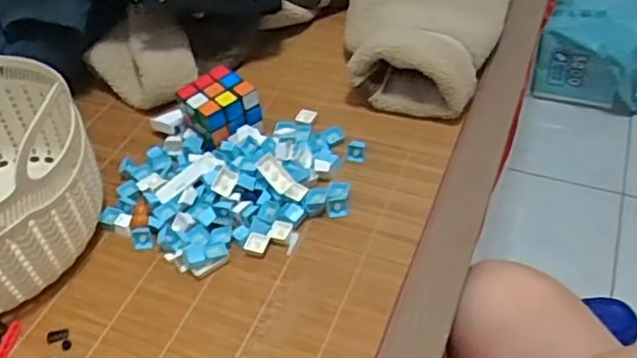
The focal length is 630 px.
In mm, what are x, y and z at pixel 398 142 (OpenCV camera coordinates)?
(81, -37, 637)

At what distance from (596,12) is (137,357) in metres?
1.121

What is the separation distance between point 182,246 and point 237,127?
0.135 m

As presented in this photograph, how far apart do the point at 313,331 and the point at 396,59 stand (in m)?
0.277

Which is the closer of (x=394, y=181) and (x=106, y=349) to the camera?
(x=106, y=349)

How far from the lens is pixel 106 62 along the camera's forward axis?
28.52 inches

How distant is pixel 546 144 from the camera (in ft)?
4.112

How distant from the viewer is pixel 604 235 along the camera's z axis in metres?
1.107

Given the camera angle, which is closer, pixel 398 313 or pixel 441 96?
pixel 398 313

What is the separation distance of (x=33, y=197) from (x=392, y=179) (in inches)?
12.16

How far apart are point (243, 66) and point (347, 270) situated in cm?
31.2

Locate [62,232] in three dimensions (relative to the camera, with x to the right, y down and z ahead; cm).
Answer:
(-20.8, 4.3, 52.3)

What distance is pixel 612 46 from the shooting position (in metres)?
1.179

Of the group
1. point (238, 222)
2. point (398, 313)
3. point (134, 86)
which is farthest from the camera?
point (134, 86)

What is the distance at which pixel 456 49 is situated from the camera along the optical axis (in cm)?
63.9

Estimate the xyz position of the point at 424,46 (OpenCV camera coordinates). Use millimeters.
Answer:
(107, -133, 627)

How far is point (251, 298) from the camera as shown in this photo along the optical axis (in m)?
0.527

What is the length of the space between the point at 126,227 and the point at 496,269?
33.1 cm

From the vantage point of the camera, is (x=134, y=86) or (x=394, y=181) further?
(x=134, y=86)

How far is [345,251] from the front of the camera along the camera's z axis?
551mm

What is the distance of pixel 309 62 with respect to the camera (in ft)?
2.446

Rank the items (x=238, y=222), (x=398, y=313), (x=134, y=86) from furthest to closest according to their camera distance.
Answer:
(x=134, y=86), (x=238, y=222), (x=398, y=313)

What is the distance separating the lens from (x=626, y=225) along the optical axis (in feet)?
3.670
